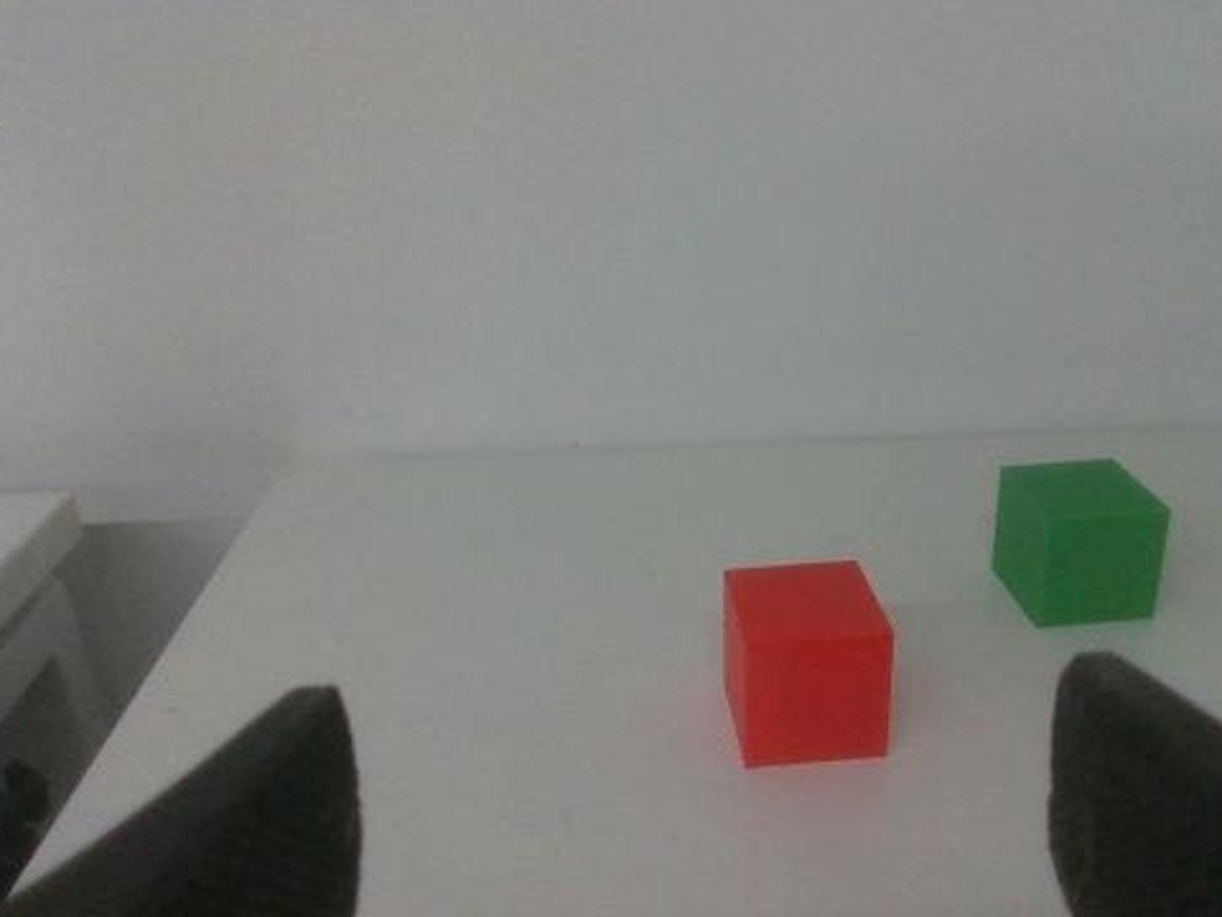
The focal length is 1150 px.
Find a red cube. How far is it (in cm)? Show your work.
Position in the image: (810, 666)
Opposite edges: (801, 563), (816, 759)
Apparent size = √((816 - 801)² + (759 - 563)²) = 197 px
Real size ≈ 6.8 cm
Depth = focal length · real size / apparent size = 1150 · 6.8 / 197 = 39.7 cm
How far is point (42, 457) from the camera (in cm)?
65.2
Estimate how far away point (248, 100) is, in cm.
58.0
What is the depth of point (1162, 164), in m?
0.606
